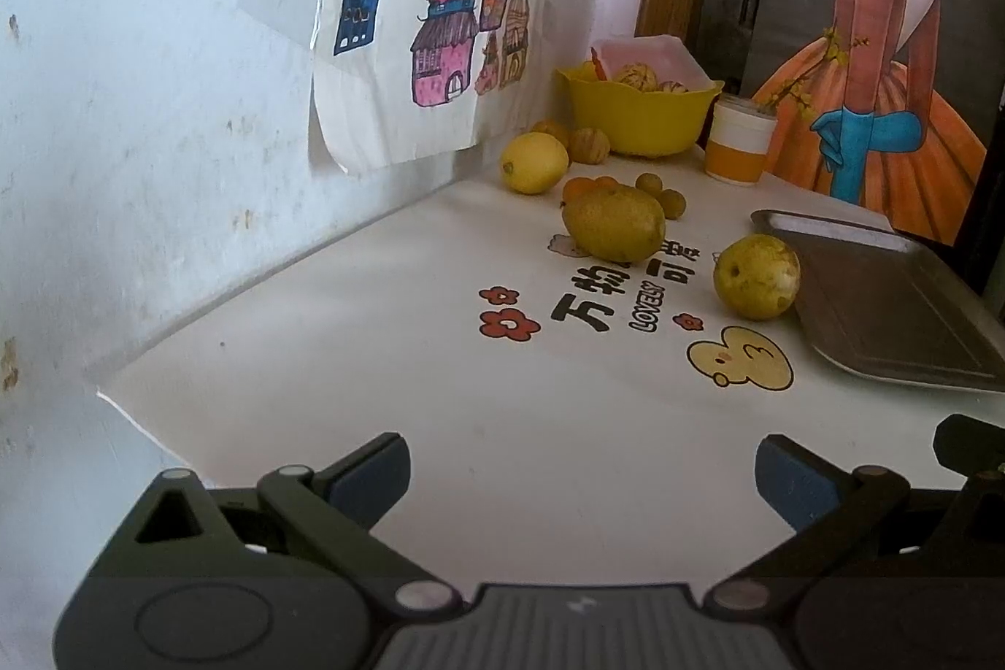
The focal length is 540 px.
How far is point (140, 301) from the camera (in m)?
0.178
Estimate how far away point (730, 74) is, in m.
0.931
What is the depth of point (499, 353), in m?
0.248
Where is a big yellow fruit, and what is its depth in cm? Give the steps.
Pixel: (758, 270)
Edges: (741, 315), (774, 237)
Apparent size = √((774 − 741)² + (315 − 237)²) = 85 px
True size ≈ 5.0 cm
Depth = focal length × true size ÷ apparent size = 540 × 5.0 ÷ 85 = 31.8 cm
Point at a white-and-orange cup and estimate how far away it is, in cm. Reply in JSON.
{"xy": [742, 128], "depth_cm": 61.7}
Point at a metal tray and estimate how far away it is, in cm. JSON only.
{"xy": [884, 309], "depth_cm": 37.9}
